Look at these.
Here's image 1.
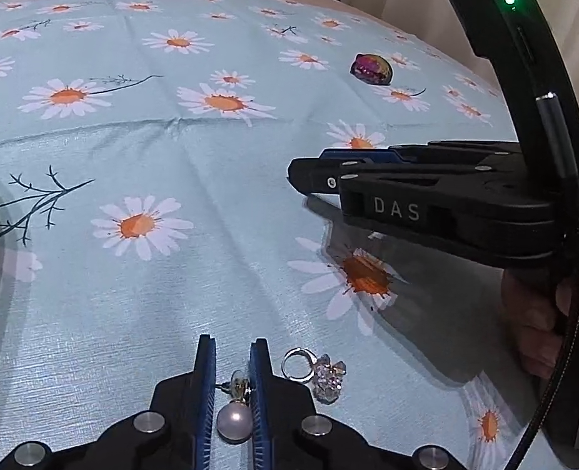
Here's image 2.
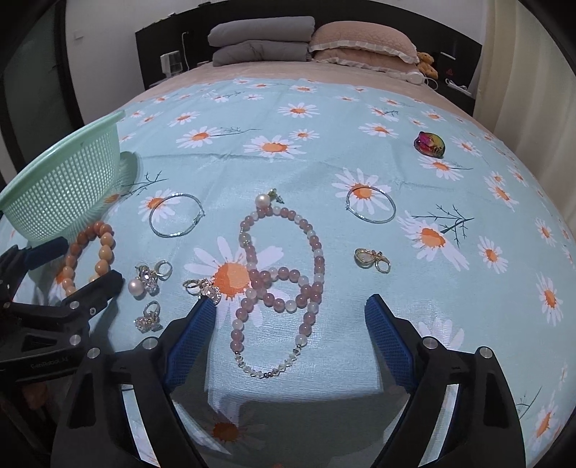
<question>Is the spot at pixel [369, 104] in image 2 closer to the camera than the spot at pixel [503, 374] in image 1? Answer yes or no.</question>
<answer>no</answer>
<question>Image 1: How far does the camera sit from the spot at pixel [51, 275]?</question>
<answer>117mm</answer>
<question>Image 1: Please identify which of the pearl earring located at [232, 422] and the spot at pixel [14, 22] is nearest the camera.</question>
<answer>the pearl earring located at [232, 422]</answer>
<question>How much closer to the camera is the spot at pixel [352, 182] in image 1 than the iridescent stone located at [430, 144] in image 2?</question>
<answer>82mm</answer>
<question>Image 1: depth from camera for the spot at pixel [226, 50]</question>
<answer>329mm</answer>
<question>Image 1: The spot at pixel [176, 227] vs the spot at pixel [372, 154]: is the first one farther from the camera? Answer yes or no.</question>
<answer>no</answer>
